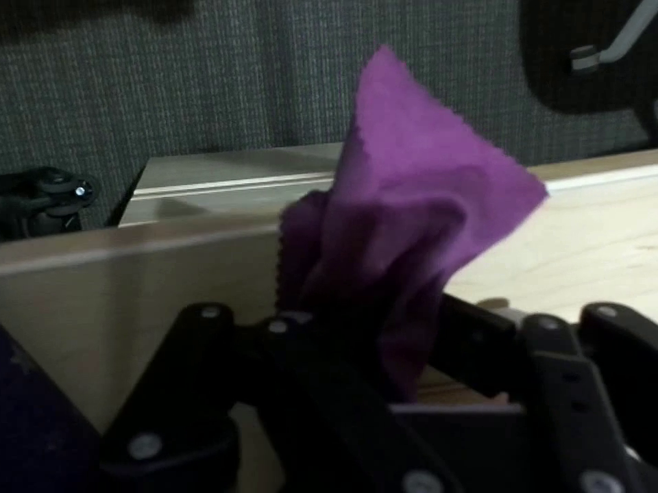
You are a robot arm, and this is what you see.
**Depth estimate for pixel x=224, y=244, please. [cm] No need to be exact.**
14 centimeters

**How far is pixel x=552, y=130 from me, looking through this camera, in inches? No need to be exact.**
41 inches

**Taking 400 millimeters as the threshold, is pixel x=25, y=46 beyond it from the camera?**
yes

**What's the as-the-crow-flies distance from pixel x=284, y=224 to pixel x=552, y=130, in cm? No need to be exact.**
103 centimeters

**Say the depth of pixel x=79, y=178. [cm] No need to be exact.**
77 centimeters

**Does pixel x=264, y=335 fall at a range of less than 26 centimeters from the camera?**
yes

